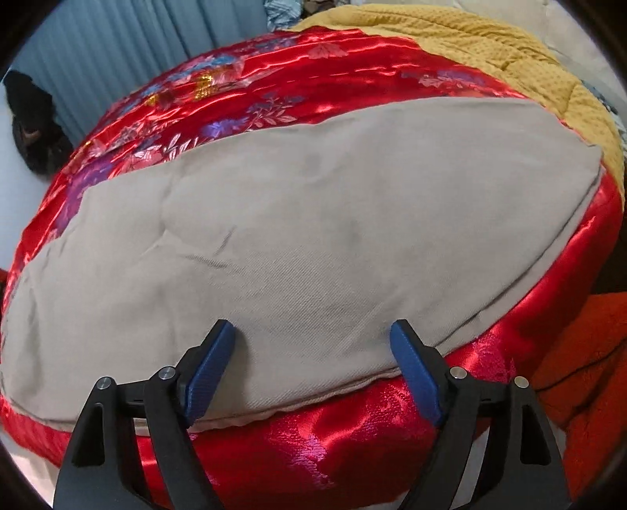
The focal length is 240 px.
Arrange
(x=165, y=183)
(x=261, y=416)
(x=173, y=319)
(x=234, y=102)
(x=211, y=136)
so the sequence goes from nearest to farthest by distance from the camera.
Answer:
(x=261, y=416) < (x=173, y=319) < (x=165, y=183) < (x=211, y=136) < (x=234, y=102)

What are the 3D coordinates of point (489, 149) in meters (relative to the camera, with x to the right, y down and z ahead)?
(0.153, -0.095, 0.149)

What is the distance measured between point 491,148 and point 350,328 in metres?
0.195

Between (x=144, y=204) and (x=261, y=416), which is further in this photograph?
(x=144, y=204)

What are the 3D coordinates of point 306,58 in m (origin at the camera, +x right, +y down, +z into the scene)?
(-0.008, -0.429, 0.386)

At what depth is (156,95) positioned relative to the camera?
363 millimetres

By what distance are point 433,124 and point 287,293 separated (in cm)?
18.5

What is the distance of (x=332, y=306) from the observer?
0.107 metres

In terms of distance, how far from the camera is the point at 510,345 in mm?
89

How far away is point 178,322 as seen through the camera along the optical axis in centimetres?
11.7

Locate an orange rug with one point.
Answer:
(580, 345)

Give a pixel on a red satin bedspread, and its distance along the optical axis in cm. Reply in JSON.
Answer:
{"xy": [353, 67], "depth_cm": 31.7}

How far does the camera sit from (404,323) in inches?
3.85

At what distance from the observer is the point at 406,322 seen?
0.324ft

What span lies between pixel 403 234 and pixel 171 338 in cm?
14.1

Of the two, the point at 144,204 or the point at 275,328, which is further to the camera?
the point at 144,204

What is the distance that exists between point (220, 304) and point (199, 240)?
53 mm

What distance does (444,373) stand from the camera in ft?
0.227

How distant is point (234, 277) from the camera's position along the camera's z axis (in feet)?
0.420
